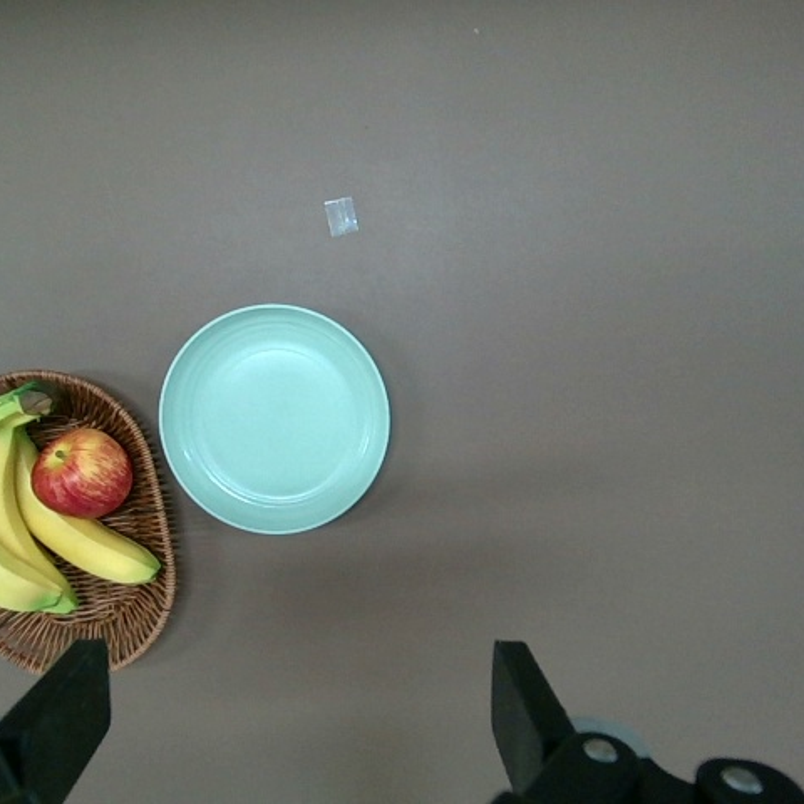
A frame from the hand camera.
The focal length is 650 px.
To spot the red-yellow apple near the end of an edge-to-edge sweep of the photo, should the sweep begin at the left or right edge? -> right
Does dragging the red-yellow apple rightward take it away from the middle of the image? -> no
In the picture, is moving to the pale mint-green plate at (273,401) from the centre a move towards or away from the right edge? -> away from
